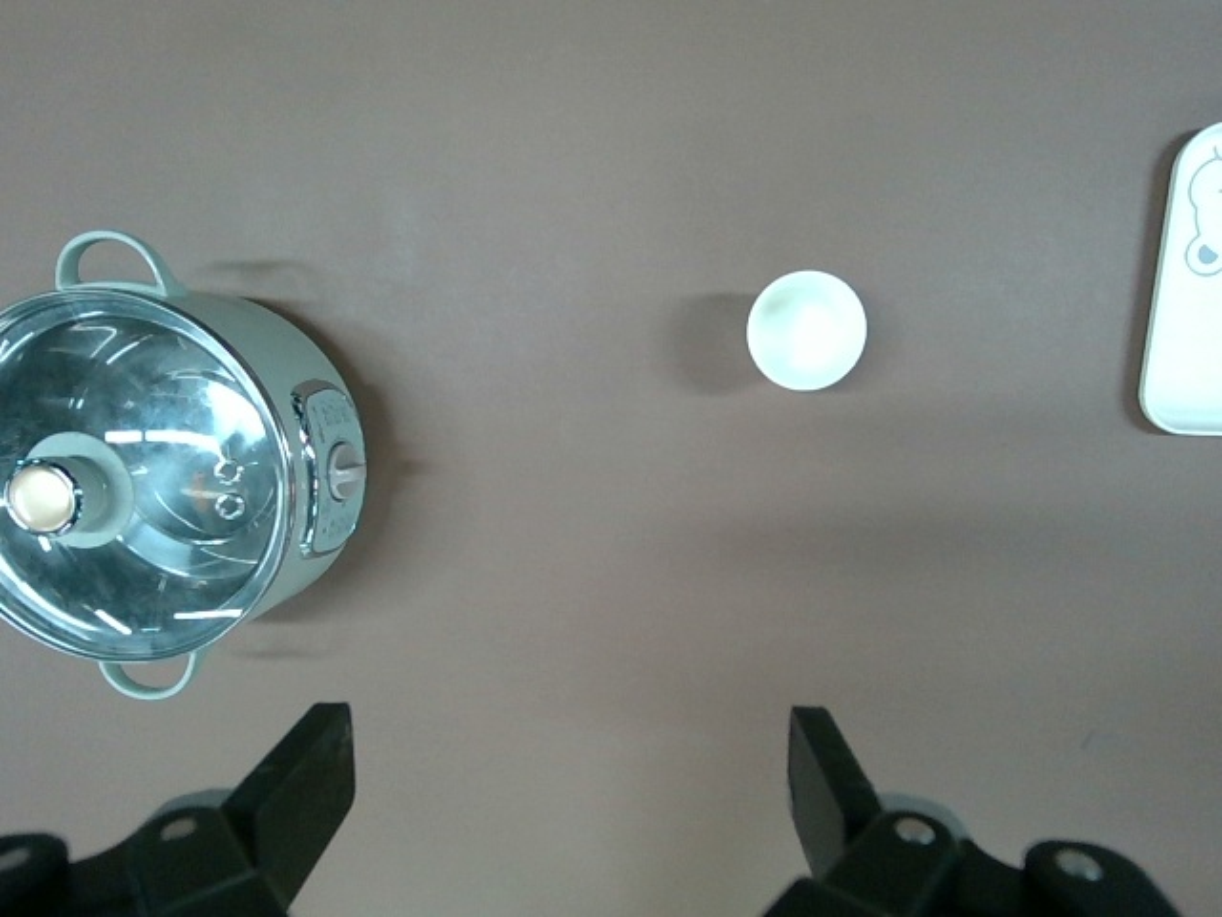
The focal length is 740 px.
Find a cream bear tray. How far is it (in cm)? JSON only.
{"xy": [1188, 287], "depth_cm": 54.0}
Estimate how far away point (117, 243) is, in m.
0.57
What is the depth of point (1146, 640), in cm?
58.7
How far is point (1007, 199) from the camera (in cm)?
54.1
